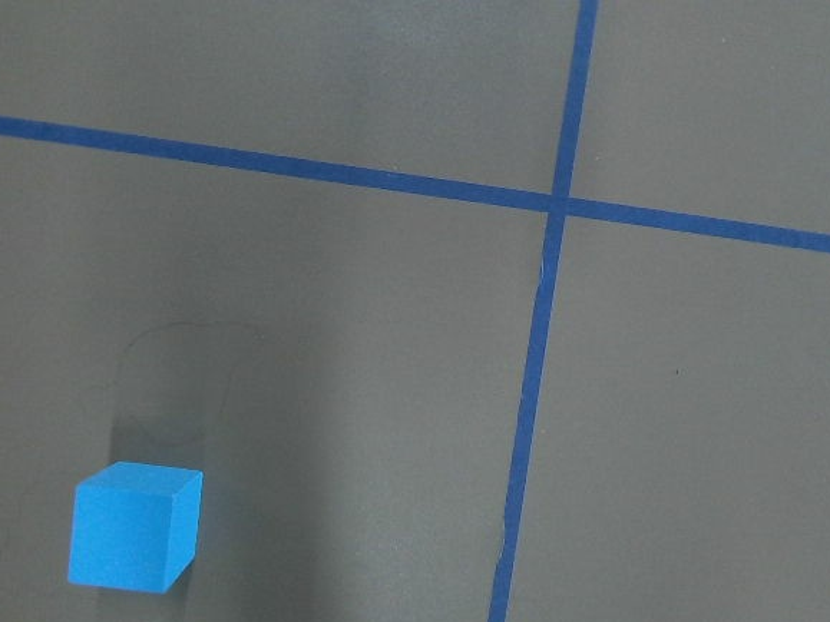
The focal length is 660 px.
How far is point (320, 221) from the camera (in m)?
0.368
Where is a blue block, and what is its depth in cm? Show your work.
Pixel: (136, 509)
Edges: (128, 590), (141, 463)
Apparent size = √((141 - 128)² + (590 - 463)²) = 128 px
Actual size ≈ 6.9 cm
Distance = focal length × actual size / apparent size = 660 × 6.9 / 128 = 35.6 cm
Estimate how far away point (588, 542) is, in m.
0.382
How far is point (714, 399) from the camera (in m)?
0.379
